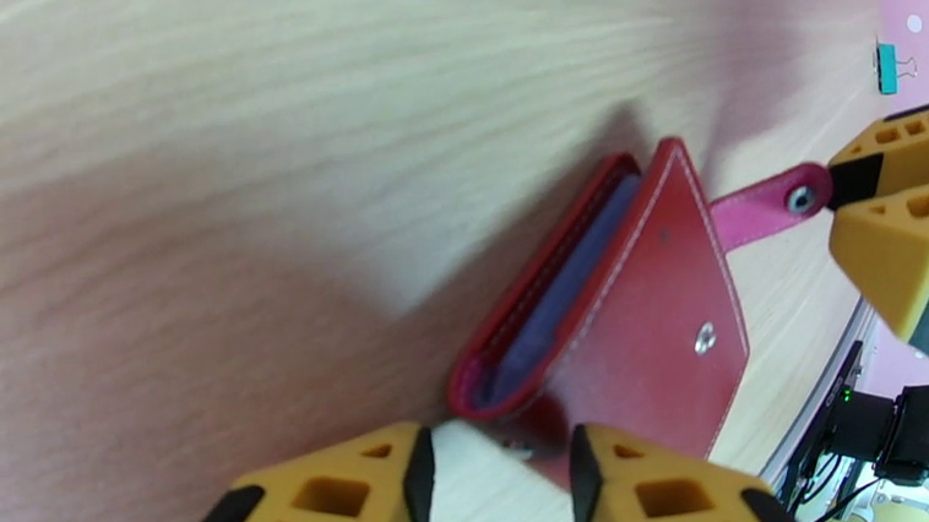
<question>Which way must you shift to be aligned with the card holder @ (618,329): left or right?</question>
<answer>Right.</answer>
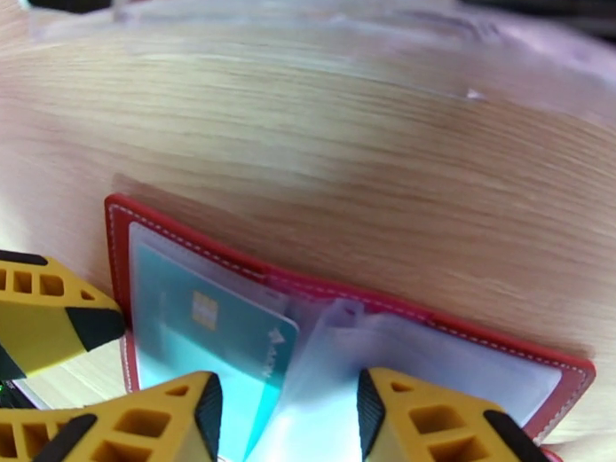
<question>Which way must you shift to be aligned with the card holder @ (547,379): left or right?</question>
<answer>Right.</answer>
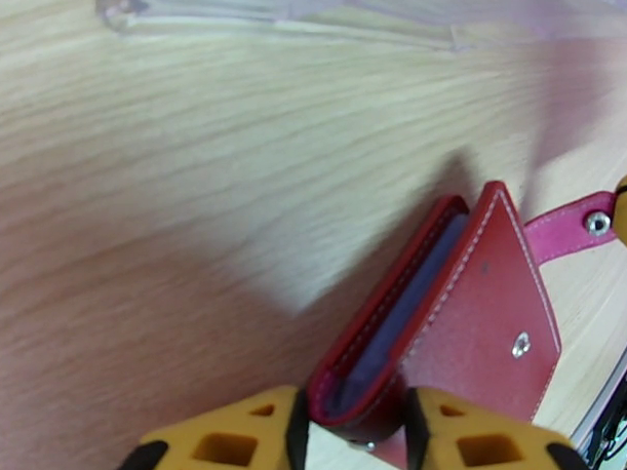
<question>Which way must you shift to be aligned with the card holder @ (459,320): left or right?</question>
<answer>Right.</answer>
